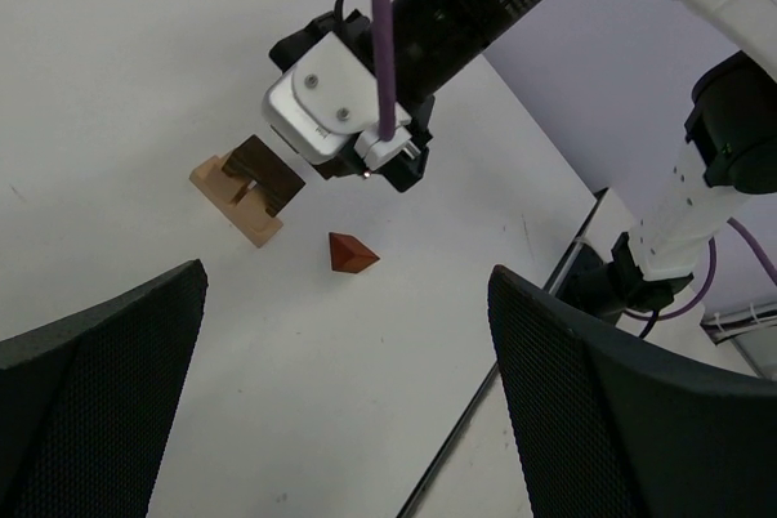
- Distance from the end of the fingers to the reddish-brown block at pixel (352, 257), please. Measure in centimetres. Reply in plain English.
- The reddish-brown block at pixel (352, 257) is located 32.3 cm from the end effector's fingertips.
